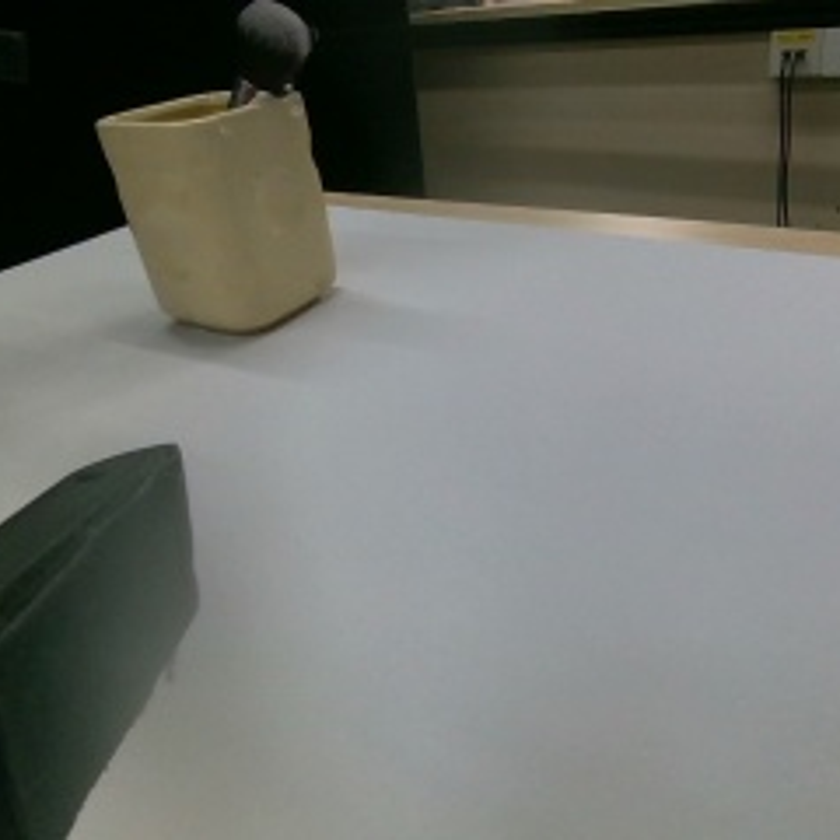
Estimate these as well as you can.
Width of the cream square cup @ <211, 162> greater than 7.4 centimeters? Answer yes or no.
yes
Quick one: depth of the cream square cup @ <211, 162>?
approximately 35.0 centimeters
